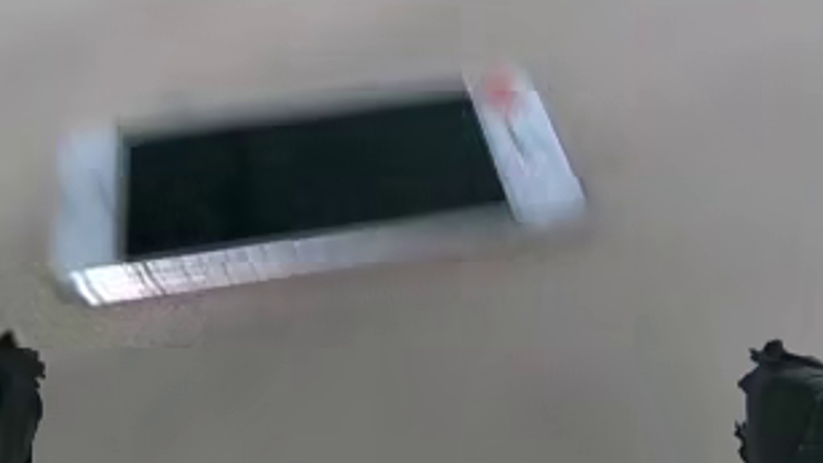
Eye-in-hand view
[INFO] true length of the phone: 12.2cm.
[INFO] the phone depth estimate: 24.7cm.
